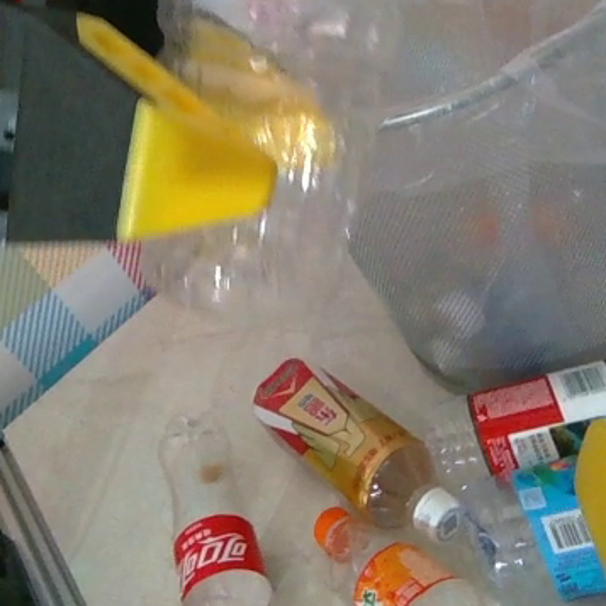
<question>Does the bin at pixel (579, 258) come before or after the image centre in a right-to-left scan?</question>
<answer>before</answer>
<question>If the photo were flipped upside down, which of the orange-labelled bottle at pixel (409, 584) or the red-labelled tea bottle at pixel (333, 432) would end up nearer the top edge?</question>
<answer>the orange-labelled bottle</answer>
